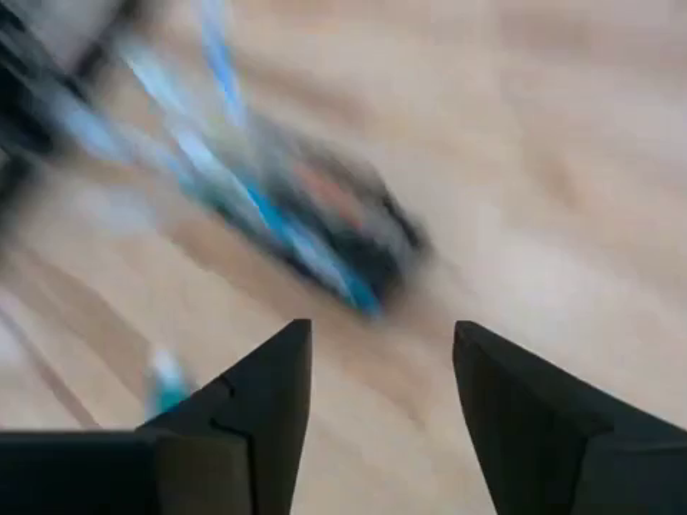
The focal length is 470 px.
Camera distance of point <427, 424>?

31.9 centimetres.

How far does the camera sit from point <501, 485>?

Its depth is about 8.1 centimetres.

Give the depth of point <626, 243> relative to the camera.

Roughly 30.5 centimetres.

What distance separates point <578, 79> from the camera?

It's 35.0 centimetres away.

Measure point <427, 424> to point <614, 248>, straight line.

17.3 centimetres

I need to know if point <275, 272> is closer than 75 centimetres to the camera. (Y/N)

Y

